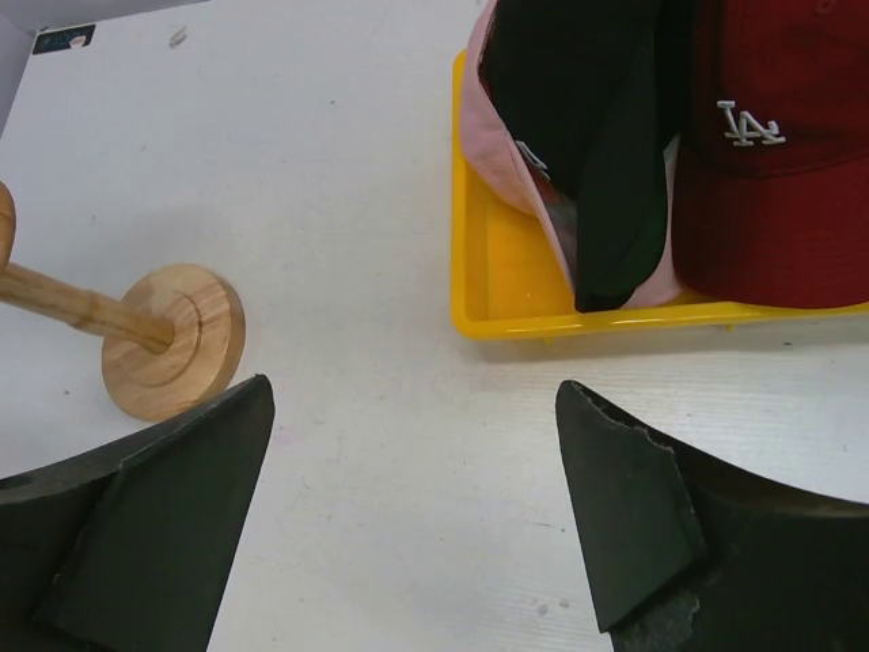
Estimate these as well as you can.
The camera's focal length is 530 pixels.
fingertips—the red cap at (775, 177) distance in centimeters? A rough figure will do. Number only.

28

Does reaching the shallow yellow tray at (509, 291) mean moving the hand left or right?

right

What is the distance between the camera and the shallow yellow tray at (509, 291) in centimeters? A rough figure will do. Number only.

43

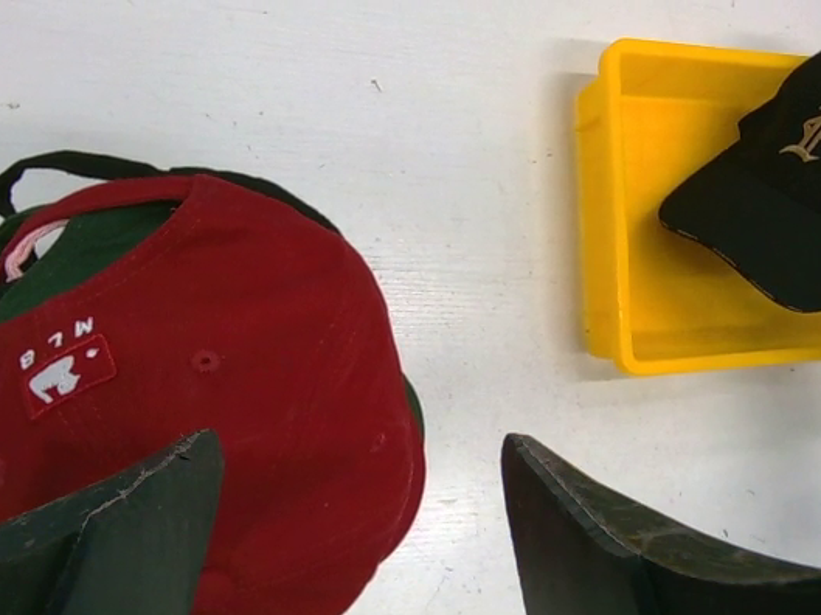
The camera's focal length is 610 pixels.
fingertips—the yellow tray at (641, 295) distance in centimeters? A rough figure will do. Number only.

45

